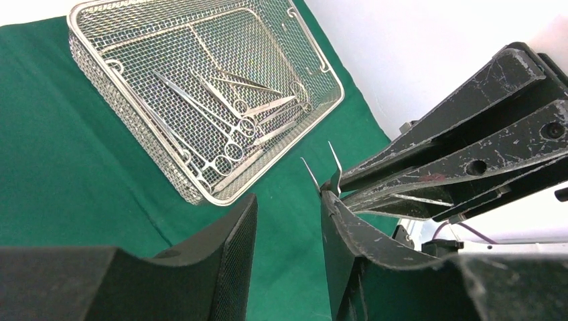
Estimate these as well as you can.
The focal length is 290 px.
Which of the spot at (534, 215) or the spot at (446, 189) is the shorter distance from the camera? The spot at (446, 189) is nearer the lens.
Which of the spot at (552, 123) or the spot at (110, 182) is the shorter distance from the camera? The spot at (552, 123) is nearer the lens.
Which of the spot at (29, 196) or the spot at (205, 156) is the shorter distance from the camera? The spot at (29, 196) is nearer the lens.
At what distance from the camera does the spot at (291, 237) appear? I'd estimate 45.2 centimetres.
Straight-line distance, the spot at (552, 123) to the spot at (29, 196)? Somewhere around 38.9 centimetres.
